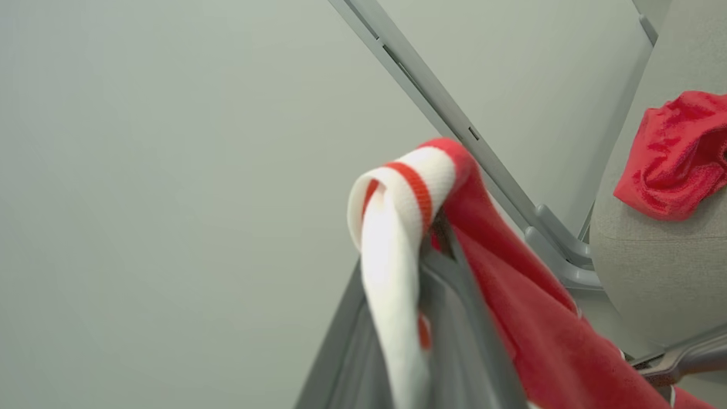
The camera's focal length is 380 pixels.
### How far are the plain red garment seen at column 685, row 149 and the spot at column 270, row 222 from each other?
51.7 centimeters

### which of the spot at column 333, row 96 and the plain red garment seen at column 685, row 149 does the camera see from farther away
the spot at column 333, row 96

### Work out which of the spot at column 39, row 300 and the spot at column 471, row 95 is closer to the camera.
the spot at column 39, row 300

